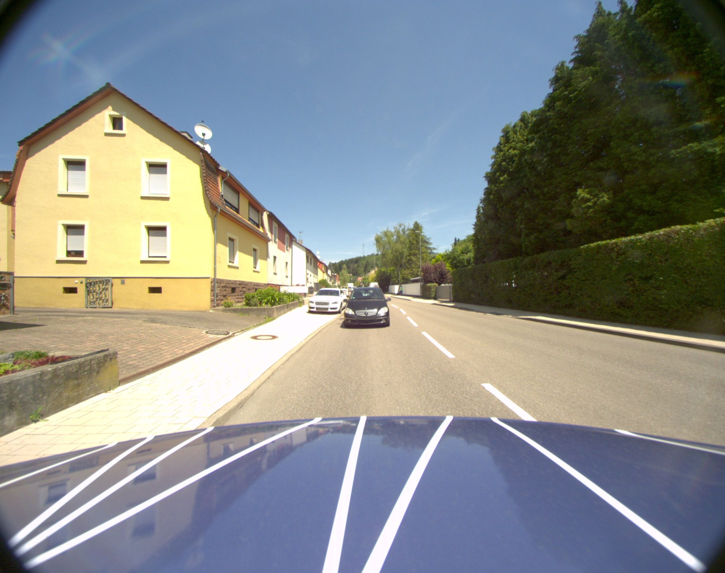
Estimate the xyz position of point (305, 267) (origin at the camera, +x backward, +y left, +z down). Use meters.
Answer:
(-38.36, 8.85, -3.23)

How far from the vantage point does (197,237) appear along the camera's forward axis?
11399 millimetres

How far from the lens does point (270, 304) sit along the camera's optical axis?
13751 mm

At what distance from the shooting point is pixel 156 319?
896 cm

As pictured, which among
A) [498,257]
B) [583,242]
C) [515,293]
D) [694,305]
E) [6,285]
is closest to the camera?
[694,305]

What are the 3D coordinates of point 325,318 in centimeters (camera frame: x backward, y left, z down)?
(-1325, 197, 152)

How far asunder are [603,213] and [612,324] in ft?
14.6

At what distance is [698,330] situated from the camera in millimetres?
6601

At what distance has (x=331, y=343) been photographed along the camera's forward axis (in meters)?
7.77

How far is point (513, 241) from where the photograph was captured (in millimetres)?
14693

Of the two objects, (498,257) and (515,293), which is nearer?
(515,293)

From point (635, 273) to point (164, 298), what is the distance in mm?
17532

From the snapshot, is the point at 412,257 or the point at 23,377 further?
the point at 412,257

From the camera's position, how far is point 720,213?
23.7 feet

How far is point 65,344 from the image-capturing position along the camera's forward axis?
5367mm

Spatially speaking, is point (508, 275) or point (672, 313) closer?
point (672, 313)

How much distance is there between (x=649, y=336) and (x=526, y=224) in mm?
7976

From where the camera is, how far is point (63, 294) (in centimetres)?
1103

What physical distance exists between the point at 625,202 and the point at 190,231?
17.4 meters

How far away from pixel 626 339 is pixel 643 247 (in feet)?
9.86

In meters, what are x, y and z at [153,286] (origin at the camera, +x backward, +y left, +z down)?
(-11.20, 9.26, -0.11)

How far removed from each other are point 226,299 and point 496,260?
16483mm

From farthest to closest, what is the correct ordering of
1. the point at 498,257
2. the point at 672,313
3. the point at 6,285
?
the point at 498,257, the point at 6,285, the point at 672,313
